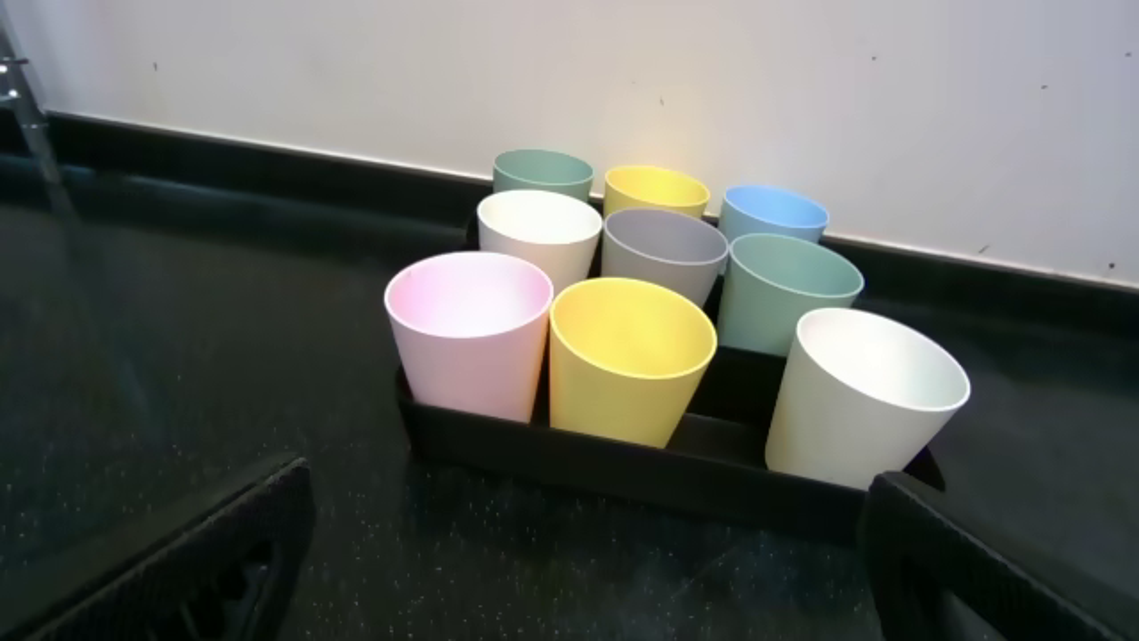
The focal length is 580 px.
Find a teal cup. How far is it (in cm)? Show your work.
Position in the image: (572, 178)
Edge pixels: (495, 168), (591, 178)
Size in pixels = sqrt((591 - 495)**2 + (178 - 168)**2) = 97 px
True size ~ 7.2 cm
Depth = focal length * true size / size in pixels = 580 * 7.2 / 97 = 43.1 cm
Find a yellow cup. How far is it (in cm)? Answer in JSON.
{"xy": [634, 335], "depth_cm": 30.3}
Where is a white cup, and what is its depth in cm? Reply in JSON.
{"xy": [837, 415], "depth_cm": 24.5}
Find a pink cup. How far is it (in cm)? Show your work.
Position in the image: (468, 300)
Edge pixels: (448, 406), (477, 252)
Size in pixels = sqrt((477 - 448)**2 + (406 - 252)**2) = 157 px
True size ~ 8.0 cm
Depth = focal length * true size / size in pixels = 580 * 8.0 / 157 = 29.6 cm
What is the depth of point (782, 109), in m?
0.447
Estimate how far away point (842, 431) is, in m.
0.246
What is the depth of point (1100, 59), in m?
0.399
